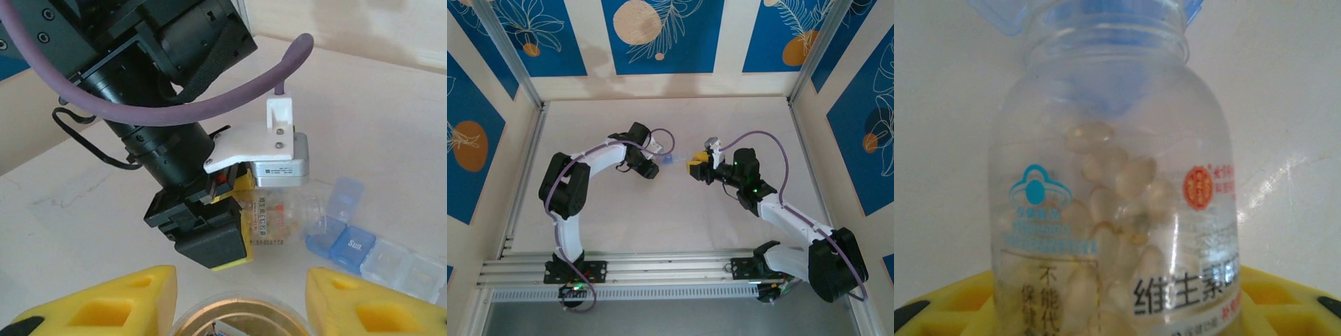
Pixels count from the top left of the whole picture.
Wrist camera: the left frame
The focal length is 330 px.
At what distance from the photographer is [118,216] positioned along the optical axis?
44.5 centimetres

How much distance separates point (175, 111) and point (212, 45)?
0.285ft

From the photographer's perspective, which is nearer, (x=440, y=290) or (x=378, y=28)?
(x=440, y=290)

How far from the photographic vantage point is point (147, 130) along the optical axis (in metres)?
0.236

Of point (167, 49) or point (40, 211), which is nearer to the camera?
point (167, 49)

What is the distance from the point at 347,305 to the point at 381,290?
0.012 m

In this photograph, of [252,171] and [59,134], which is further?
[59,134]

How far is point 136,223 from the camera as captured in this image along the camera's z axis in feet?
1.403

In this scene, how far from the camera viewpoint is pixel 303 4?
65.2 cm

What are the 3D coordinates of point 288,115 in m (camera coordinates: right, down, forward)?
(0.050, -0.040, 0.250)

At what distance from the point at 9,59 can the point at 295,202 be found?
1.957 ft

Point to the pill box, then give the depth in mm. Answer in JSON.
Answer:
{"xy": [373, 252], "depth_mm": 285}

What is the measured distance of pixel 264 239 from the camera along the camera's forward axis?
0.288 m

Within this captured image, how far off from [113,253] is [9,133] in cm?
42.2

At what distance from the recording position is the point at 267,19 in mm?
764

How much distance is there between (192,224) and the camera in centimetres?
25.6

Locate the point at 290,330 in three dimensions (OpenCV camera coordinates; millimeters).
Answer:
(17, 42, 85)

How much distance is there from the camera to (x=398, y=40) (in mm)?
528
